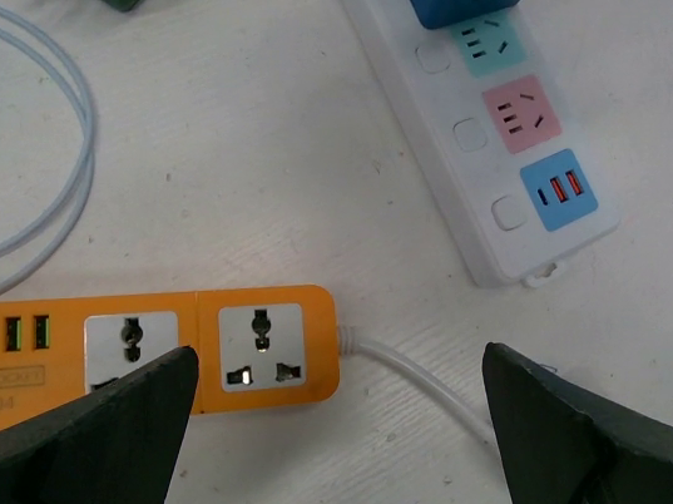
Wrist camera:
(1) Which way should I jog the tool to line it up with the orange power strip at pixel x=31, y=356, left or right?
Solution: It's left for the orange power strip at pixel x=31, y=356.
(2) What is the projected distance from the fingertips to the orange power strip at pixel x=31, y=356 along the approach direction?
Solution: About 16mm, forward only.
